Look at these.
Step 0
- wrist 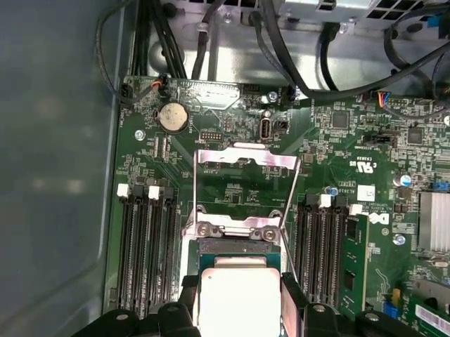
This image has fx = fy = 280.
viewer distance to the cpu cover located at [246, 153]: 16 cm.
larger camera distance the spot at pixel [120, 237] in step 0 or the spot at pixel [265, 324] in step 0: The spot at pixel [120, 237] in step 0.
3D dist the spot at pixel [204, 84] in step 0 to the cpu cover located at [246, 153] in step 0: 8 cm.
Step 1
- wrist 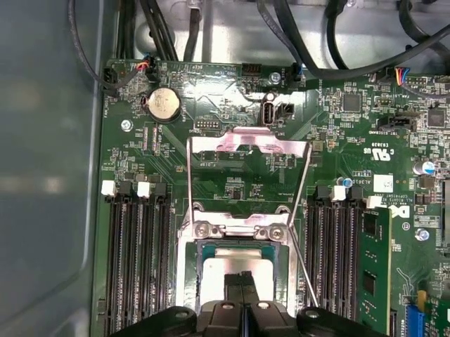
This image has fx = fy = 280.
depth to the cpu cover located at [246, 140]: 14 cm.
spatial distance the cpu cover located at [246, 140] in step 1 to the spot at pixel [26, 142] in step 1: 9 cm.
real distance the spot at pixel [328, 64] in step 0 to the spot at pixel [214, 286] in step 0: 19 cm.
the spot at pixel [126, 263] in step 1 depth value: 17 cm.
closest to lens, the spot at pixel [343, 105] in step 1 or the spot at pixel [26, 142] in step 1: The spot at pixel [26, 142] in step 1.
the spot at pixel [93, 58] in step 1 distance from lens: 17 cm.
